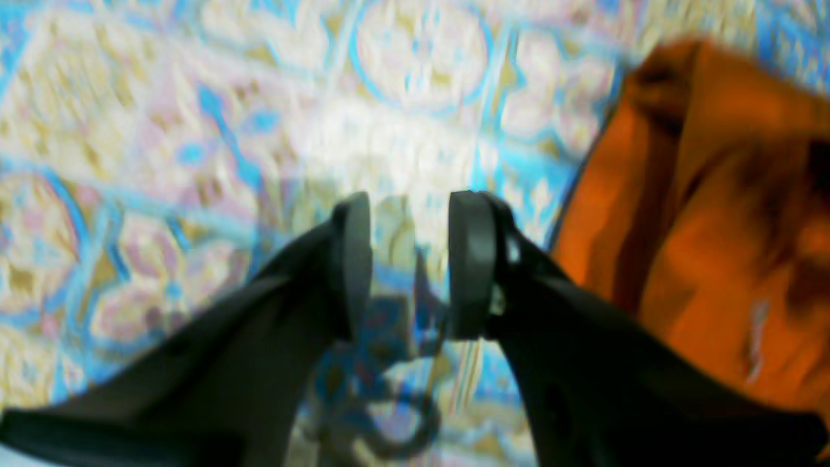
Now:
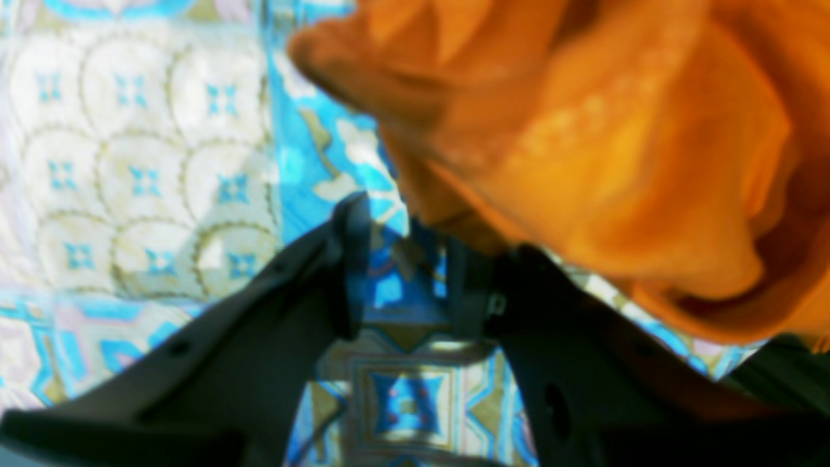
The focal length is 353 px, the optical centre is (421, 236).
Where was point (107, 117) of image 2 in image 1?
[376, 145]
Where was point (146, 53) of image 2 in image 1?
[413, 120]
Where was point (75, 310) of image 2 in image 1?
hidden
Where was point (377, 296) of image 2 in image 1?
hidden
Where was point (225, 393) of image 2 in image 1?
on the gripper
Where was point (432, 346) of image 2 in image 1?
hidden
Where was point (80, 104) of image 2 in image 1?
[364, 135]
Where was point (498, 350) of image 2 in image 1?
hidden
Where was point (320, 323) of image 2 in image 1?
on the gripper
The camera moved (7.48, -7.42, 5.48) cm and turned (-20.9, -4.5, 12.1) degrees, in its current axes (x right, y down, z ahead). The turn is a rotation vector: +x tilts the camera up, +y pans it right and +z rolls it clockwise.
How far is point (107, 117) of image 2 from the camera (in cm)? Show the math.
In image 1: (376, 145)
Lens distortion: small
Corrected for the turn = (376, 145) rotated by (20.9, 4.5, -12.1) degrees = (362, 0)
Parallax in x = 362 - 107 = 255 px
Pixels from centre = 362 - 421 = -59 px
Depth = (focal length × move right - pixels from centre × move ahead) / parallax = (353 × 7.48 - (-59) × 5.48) / 255 = (2640.44 - (-323.32)) / 255 = 2963.76 / 255 = 11.6 cm
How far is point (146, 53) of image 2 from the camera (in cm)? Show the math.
In image 1: (413, 120)
Lens distortion: small
Corrected for the turn = (413, 120) rotated by (20.9, 4.5, -12.1) degrees = (397, -47)
Parallax in x = 397 - 146 = 251 px
Pixels from centre = 397 - 421 = -24 px
Depth = (focal length × move right - pixels from centre × move ahead) / parallax = (353 × 7.48 - (-24) × 5.48) / 251 = (2640.44 - (-131.52)) / 251 = 2771.96 / 251 = 11.0 cm
